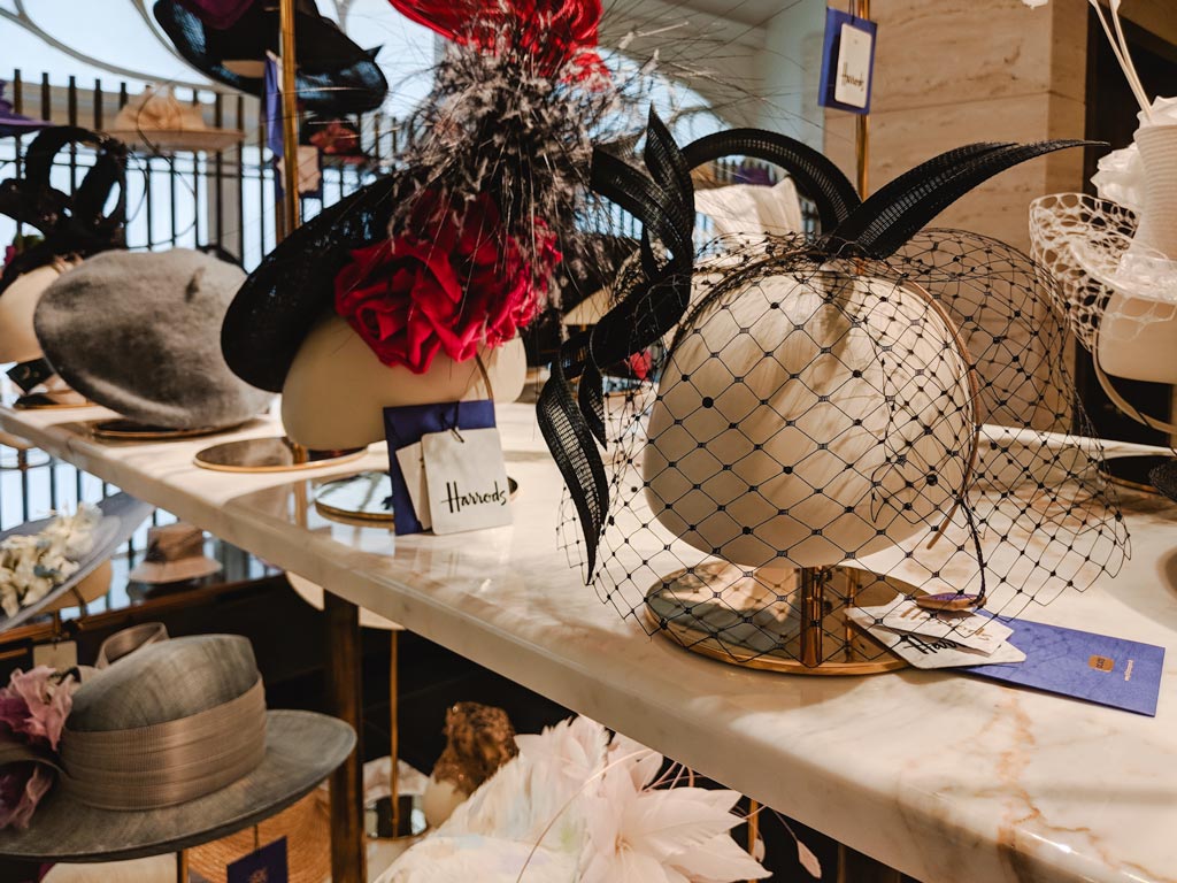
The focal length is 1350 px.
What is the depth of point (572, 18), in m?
0.92
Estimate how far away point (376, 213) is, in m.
1.01
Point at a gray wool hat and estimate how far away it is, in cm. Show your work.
Position in the image: (148, 338)
Edge pixels: (49, 286), (268, 401)
Apparent size = sqrt((268 - 49)**2 + (401 - 286)**2) = 247 px
Actual size ~ 27.4 cm
Distance = focal length * actual size / apparent size = 1350 * 27.4 / 247 = 149.8 cm
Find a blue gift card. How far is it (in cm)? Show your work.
Position in the image: (1083, 666)
Edge pixels: (959, 670), (1159, 680)
Apparent size = sqrt((1159 - 959)**2 + (680 - 670)**2) = 200 px
Actual size ~ 10.7 cm
Distance = focal length * actual size / apparent size = 1350 * 10.7 / 200 = 72.2 cm
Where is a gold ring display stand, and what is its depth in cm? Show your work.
Position in the image: (777, 619)
Edge pixels: (645, 604), (918, 592)
Apparent size = sqrt((918 - 645)**2 + (604 - 592)**2) = 273 px
Actual size ~ 15.6 cm
Distance = focal length * actual size / apparent size = 1350 * 15.6 / 273 = 77.1 cm
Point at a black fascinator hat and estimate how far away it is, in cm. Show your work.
Position in the image: (299, 285)
Edge pixels: (233, 373), (393, 175)
Apparent size = sqrt((393 - 233)**2 + (373 - 175)**2) = 255 px
Actual size ~ 19.7 cm
Distance = focal length * actual size / apparent size = 1350 * 19.7 / 255 = 104.3 cm
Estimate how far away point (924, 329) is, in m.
0.71
